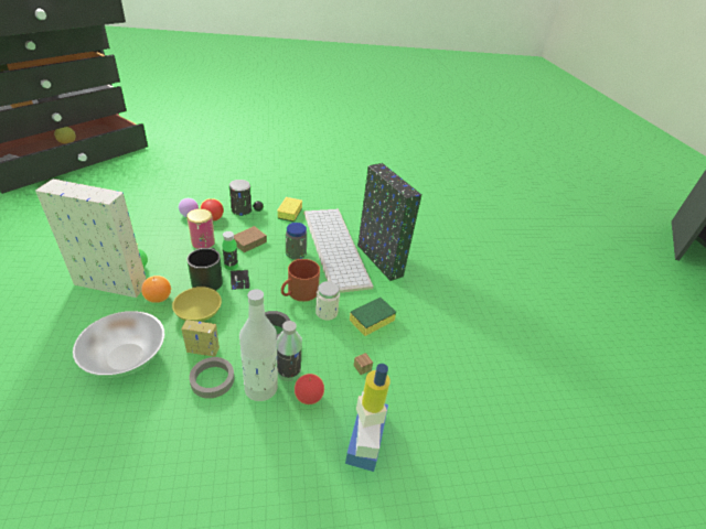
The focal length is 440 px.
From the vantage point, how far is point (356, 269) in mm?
1383

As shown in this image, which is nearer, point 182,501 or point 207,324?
point 182,501

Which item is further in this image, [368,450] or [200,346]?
[200,346]

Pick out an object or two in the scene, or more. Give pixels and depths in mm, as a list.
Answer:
- mug (205, 273): 1217 mm
- sponge (289, 209): 1570 mm
- bottle (258, 351): 900 mm

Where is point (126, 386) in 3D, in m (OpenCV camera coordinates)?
(-0.518, 0.278, 1.008)

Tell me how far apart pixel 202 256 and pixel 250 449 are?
58.9cm

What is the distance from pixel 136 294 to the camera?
121.8 cm

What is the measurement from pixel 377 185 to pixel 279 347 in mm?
570

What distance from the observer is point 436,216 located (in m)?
1.702

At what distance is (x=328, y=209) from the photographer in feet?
5.371

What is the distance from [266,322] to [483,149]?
173.7cm

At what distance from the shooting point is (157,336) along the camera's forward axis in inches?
42.82

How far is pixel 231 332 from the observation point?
1.160 meters

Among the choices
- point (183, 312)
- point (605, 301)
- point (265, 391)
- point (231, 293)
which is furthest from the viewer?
point (605, 301)

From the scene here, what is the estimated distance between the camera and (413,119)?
97.04 inches

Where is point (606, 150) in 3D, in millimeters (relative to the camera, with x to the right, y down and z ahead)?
(1372, -619, 2393)

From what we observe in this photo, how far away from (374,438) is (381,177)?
715 mm

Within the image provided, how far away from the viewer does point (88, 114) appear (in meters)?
1.729
